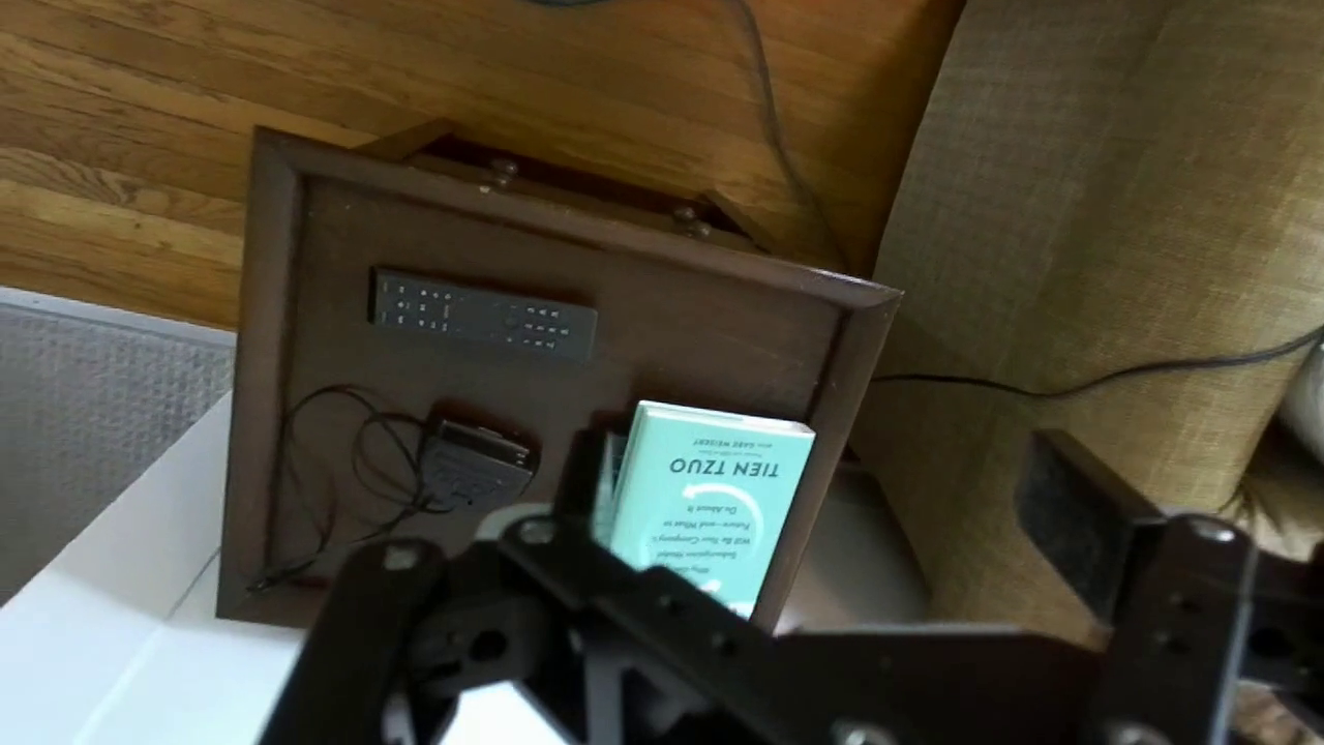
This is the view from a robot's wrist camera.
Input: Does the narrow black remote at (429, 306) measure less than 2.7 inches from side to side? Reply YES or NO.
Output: YES
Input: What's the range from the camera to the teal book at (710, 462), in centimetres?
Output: 65.0
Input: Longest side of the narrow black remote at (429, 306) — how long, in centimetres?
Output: 17.4
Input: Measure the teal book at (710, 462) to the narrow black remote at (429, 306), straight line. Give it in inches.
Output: 10.4
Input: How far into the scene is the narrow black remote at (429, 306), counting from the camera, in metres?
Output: 0.597
